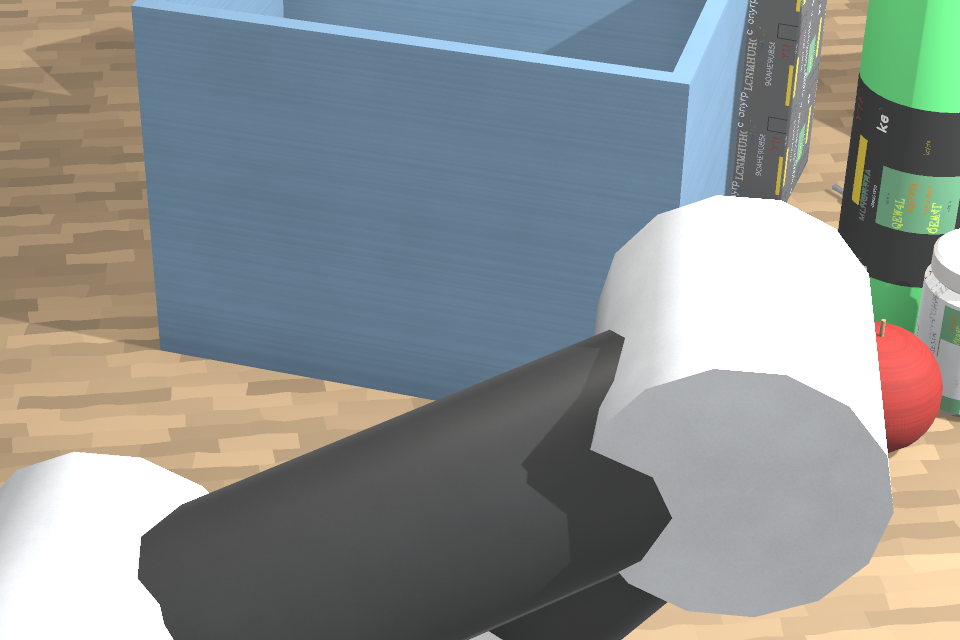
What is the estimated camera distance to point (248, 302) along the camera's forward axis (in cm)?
113.9

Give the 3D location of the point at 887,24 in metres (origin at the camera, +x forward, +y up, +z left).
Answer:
(1.105, 0.163, -0.225)

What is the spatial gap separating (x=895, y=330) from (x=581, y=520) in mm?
446

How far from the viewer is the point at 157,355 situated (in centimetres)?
117.2

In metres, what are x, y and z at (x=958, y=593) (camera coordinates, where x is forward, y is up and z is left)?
(1.006, -0.138, -0.241)

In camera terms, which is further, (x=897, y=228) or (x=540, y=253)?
(x=897, y=228)

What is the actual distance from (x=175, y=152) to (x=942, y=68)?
0.424 m

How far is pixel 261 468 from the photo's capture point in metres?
1.083

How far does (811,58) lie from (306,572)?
741mm

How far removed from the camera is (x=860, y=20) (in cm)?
158.2

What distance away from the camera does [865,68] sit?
1.136 metres

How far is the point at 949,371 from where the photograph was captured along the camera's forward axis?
111.4 centimetres

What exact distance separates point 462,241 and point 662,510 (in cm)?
40.1

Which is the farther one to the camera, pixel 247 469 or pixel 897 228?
pixel 897 228

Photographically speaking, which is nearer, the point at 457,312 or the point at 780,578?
the point at 780,578

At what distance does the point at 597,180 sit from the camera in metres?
1.033

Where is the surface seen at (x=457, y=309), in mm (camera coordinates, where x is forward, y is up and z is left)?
(1101, 6, 12)

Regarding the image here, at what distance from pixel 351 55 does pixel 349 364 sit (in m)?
0.195

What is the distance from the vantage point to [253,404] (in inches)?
44.58

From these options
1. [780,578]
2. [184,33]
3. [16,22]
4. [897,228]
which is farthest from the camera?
[16,22]

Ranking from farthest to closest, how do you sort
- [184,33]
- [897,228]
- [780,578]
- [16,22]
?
[16,22] → [897,228] → [184,33] → [780,578]

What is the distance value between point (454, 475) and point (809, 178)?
0.737 meters

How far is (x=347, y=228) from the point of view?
3.585ft
